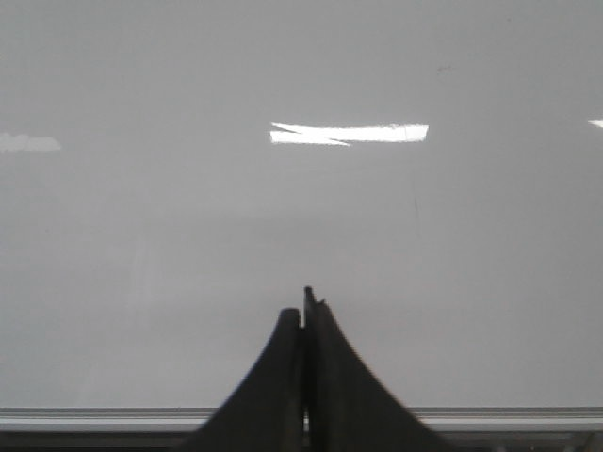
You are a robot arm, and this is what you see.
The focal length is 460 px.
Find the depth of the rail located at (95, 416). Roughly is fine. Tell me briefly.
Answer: The rail located at (95, 416) sits 0.36m from the camera.
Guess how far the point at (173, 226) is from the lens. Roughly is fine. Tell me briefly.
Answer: The scene depth at the point at (173, 226) is 0.34m.
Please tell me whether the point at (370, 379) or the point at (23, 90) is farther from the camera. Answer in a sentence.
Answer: When the point at (370, 379) and the point at (23, 90) are compared by camera distance, the farther is the point at (23, 90).
